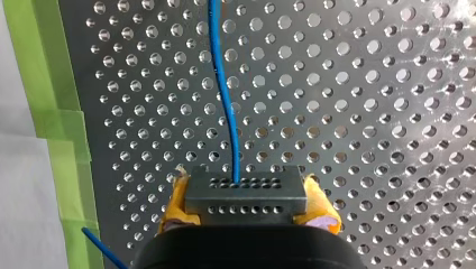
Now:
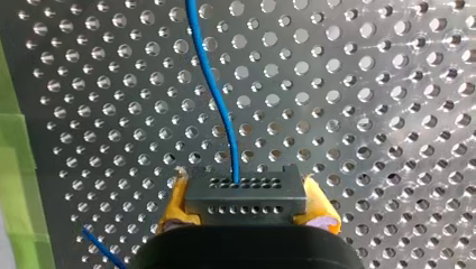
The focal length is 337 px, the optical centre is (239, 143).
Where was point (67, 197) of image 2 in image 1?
[118, 188]
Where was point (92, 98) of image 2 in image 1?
[147, 99]
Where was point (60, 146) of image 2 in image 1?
[114, 141]
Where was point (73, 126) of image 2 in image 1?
[128, 123]
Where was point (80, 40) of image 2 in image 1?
[139, 47]
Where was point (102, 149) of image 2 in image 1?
[154, 145]
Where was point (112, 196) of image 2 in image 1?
[160, 188]
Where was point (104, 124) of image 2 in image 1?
[157, 123]
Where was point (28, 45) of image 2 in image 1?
[93, 49]
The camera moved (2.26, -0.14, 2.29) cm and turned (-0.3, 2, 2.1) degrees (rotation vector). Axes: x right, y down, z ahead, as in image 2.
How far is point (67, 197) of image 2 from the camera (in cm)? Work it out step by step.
In image 1: (118, 188)
Lens distortion: small
Without the rotation = (118, 188) rotated by (0.3, -2, -2.1) degrees = (106, 191)
Shift in x = 106 - 67 = 39 px
Pixels from centre = 106 - 239 = -133 px
Depth = (focal length * move right - pixels from centre * move ahead) / shift = (337 * 2.26 - (-133) * 2.29) / 39 = (761.62 - (-304.57)) / 39 = 1066.19 / 39 = 27.3 cm
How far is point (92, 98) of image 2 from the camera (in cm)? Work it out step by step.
In image 1: (147, 99)
Lens distortion: small
Without the rotation = (147, 99) rotated by (0.3, -2, -2.1) degrees = (133, 100)
Shift in x = 133 - 92 = 41 px
Pixels from centre = 133 - 239 = -106 px
Depth = (focal length * move right - pixels from centre * move ahead) / shift = (337 * 2.26 - (-106) * 2.29) / 41 = (761.62 - (-242.74)) / 41 = 1004.36 / 41 = 24.5 cm
